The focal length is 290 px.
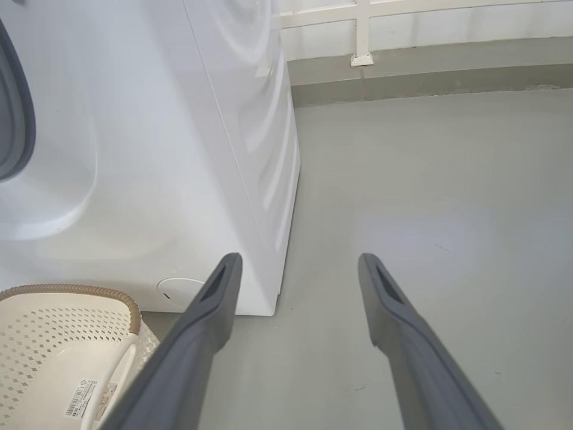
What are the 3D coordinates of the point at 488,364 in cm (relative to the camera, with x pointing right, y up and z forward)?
(25.2, -18.6, 35.4)

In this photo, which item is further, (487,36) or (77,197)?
(487,36)

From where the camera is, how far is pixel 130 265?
36.4cm

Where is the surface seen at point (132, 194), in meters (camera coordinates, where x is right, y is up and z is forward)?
(-0.141, 0.018, 0.269)

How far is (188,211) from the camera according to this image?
0.909ft

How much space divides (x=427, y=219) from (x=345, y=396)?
1.100 ft

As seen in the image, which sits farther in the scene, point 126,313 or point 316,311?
point 316,311

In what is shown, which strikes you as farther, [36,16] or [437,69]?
[437,69]

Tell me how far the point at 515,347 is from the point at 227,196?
405 millimetres

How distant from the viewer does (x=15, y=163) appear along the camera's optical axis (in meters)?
0.284

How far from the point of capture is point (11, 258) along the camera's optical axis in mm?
393

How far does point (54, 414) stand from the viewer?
40.8cm

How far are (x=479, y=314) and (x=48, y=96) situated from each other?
1.778ft

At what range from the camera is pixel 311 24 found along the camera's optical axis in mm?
851

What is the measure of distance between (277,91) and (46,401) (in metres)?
0.590

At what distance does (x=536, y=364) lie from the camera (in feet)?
1.125

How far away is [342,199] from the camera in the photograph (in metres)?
0.609

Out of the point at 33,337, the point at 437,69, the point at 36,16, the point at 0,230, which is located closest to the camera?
the point at 36,16

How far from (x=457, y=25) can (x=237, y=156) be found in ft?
3.293

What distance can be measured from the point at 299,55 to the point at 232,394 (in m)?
0.989

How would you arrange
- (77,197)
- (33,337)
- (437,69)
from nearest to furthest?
(77,197) < (33,337) < (437,69)

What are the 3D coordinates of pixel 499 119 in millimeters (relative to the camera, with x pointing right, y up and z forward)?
(538, 242, 718)

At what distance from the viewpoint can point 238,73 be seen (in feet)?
0.967
